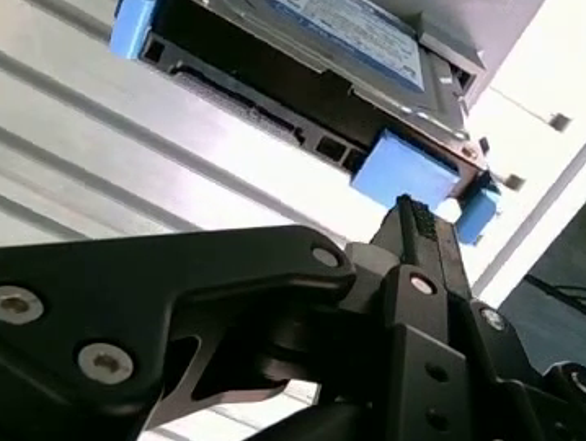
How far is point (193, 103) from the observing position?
13.81 inches

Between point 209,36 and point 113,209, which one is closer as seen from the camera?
point 209,36

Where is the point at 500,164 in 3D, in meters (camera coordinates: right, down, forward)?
(0.112, -0.031, 0.344)

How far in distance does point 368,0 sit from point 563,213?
158 millimetres

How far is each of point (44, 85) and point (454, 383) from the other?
12.60 inches

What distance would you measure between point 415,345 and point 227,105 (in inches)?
4.50

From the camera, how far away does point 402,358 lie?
0.090 m

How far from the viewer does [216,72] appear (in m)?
0.184

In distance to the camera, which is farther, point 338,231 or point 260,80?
point 338,231

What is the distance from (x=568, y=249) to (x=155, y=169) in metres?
1.095

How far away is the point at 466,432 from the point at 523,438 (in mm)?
10

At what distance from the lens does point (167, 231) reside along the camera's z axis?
387 mm

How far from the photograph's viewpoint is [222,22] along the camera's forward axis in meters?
0.177

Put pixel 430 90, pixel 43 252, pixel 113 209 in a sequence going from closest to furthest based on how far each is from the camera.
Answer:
pixel 43 252
pixel 430 90
pixel 113 209

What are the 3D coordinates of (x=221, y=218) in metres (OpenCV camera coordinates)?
(-0.040, -0.001, 0.379)

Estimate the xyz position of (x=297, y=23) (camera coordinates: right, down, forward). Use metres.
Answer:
(0.002, -0.059, 0.203)

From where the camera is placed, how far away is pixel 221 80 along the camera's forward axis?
0.607 feet

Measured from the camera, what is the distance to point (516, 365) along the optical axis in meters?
0.106

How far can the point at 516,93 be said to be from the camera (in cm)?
32.6

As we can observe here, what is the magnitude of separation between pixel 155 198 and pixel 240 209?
4.8 centimetres

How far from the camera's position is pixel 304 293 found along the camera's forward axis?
107 millimetres

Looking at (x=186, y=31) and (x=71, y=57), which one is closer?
(x=186, y=31)

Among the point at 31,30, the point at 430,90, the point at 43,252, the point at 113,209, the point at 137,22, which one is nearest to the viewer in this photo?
the point at 43,252
